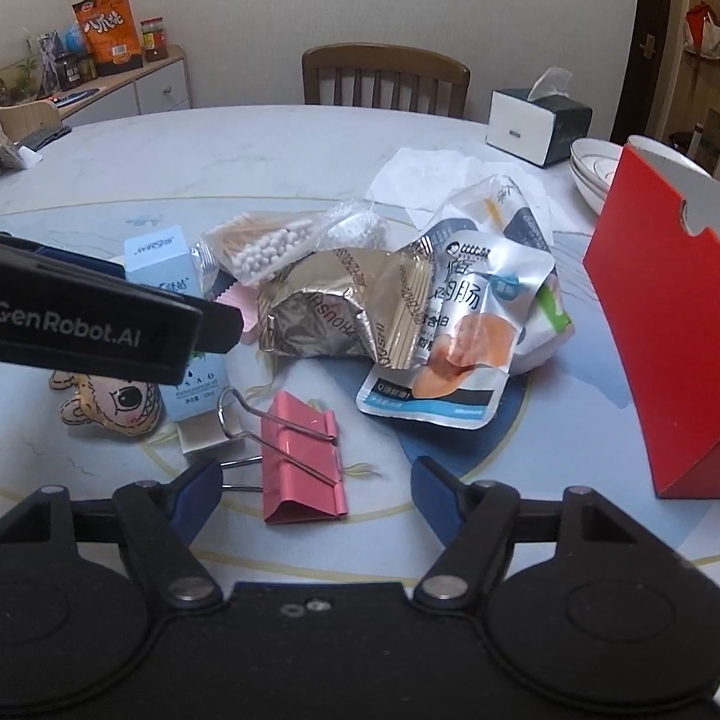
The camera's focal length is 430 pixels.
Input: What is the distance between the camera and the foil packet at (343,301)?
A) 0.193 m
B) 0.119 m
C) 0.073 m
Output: A
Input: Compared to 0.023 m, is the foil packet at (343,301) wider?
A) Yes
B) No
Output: A
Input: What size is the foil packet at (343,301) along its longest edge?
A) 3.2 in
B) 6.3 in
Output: A
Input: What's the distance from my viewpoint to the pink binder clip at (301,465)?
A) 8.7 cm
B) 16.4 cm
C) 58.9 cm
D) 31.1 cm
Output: B
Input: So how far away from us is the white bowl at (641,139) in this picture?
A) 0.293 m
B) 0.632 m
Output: A
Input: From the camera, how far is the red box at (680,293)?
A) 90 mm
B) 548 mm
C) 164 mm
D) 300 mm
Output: C
